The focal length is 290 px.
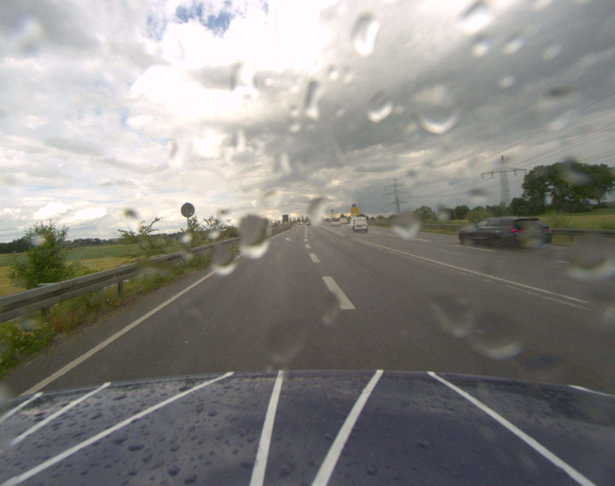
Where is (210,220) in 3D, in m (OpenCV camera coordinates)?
(-14.76, -3.30, 42.29)

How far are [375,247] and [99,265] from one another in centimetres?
4959

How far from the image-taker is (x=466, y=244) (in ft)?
55.7

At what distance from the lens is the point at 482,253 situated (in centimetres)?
1302

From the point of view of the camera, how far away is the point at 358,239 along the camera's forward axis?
23.7 meters

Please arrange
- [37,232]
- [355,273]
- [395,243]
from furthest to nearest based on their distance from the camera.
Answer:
[395,243] > [37,232] > [355,273]

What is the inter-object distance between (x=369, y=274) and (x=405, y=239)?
1341 cm

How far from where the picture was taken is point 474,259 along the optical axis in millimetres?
11716

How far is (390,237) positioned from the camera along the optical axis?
2322 cm

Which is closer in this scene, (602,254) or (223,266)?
(223,266)

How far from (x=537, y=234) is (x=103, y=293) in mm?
14507

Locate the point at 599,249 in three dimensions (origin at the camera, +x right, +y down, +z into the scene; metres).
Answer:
(11.87, 0.20, 13.15)

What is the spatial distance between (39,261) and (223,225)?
3012cm

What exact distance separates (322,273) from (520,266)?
6194mm

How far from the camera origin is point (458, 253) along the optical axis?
13156 millimetres

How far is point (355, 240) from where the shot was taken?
2218 cm

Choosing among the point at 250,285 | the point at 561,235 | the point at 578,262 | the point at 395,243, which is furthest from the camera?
the point at 395,243

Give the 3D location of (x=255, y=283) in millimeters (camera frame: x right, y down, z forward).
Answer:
(-1479, 1097, 7948)

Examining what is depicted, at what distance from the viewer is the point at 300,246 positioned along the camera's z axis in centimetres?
1905

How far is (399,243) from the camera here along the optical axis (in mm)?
18347

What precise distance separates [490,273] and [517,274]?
1.96ft

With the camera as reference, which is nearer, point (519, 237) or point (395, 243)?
point (519, 237)
